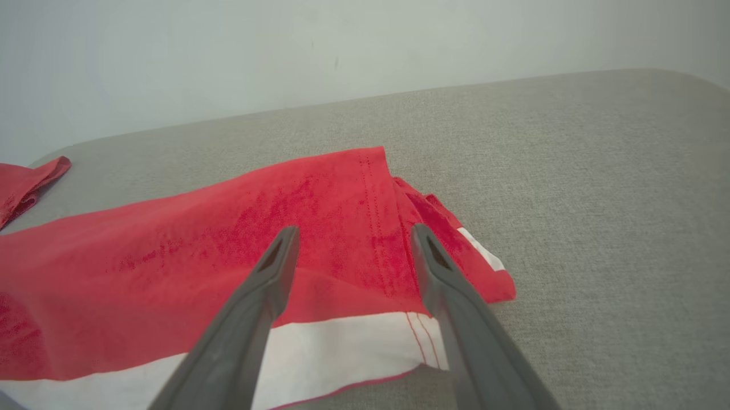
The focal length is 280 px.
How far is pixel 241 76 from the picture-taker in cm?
53.7

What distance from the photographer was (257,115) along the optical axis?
0.404 metres

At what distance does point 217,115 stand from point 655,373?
0.736 metres

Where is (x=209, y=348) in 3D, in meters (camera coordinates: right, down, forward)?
(-0.036, 0.028, 0.063)

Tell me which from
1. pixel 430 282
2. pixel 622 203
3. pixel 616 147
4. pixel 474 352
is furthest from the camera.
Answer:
pixel 616 147

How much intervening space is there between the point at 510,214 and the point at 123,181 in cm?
41.9

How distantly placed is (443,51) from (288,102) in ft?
1.020

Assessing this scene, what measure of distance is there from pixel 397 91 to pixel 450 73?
0.101m

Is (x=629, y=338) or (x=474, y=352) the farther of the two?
(x=629, y=338)

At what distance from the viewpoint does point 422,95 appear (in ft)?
1.184

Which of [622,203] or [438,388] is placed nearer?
[438,388]

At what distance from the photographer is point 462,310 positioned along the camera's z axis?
7.5cm

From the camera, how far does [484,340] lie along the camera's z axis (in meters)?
0.066

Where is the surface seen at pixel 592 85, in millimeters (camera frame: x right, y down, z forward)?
(264, -165, 313)

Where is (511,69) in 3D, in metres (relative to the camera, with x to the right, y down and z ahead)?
(0.259, -0.281, 0.486)

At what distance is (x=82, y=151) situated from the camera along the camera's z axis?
1.430ft

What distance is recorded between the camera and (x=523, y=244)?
18.4 cm

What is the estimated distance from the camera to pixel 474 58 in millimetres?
481

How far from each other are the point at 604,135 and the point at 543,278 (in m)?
0.172

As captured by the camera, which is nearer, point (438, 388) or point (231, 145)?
point (438, 388)

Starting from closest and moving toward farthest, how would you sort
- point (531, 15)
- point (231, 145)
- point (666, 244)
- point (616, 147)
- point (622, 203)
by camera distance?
point (666, 244) < point (622, 203) < point (616, 147) < point (231, 145) < point (531, 15)

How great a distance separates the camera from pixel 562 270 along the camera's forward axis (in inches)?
6.65

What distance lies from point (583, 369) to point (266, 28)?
607 millimetres
